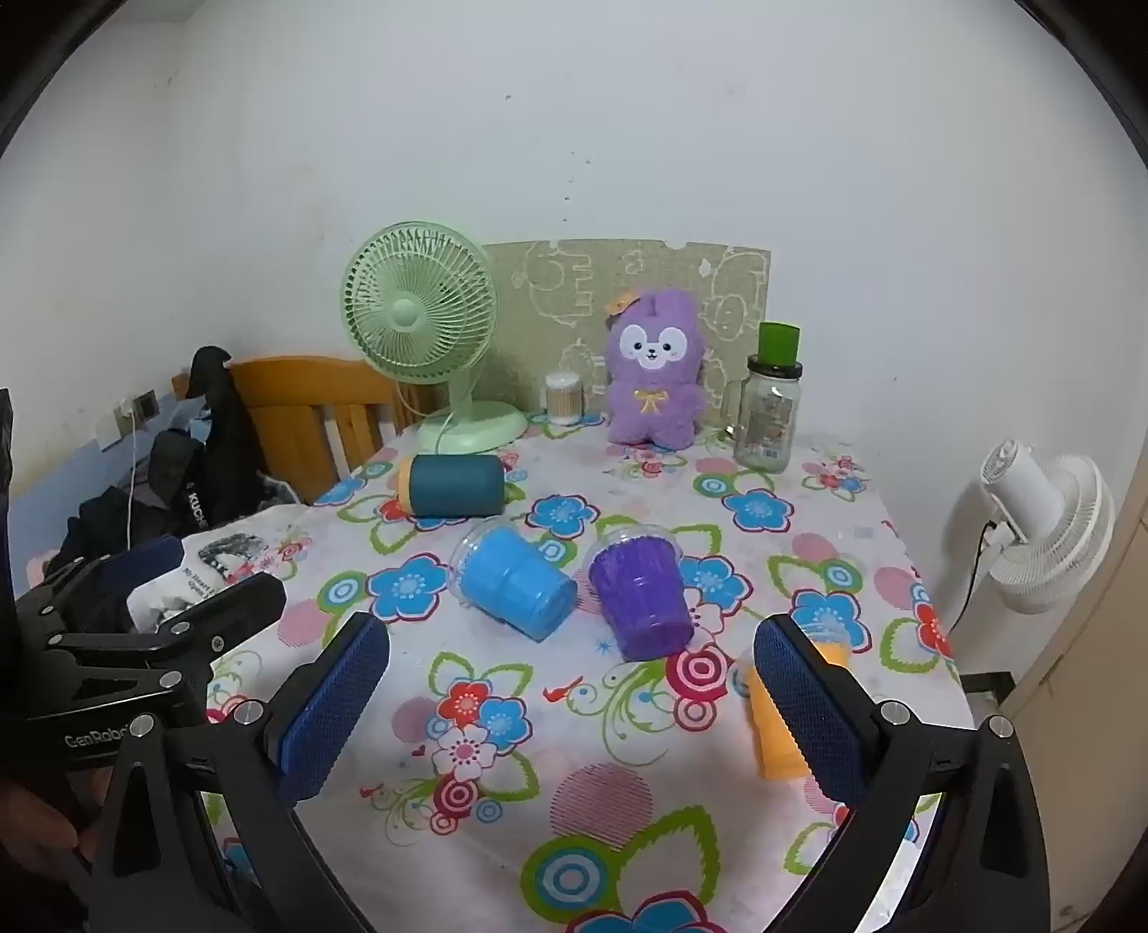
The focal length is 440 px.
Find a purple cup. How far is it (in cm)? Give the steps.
Location: (641, 599)
Opposite edges: (598, 600), (684, 586)
Apparent span = sqrt((684 - 598)**2 + (600 - 586)**2) = 87 px
Real span ~ 6.2 cm
Distance = focal length * real span / apparent span = 440 * 6.2 / 87 = 31.4 cm
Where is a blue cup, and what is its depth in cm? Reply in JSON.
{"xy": [517, 583], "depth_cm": 30.6}
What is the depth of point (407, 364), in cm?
52.5
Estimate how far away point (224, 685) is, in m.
0.260
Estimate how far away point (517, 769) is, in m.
0.231
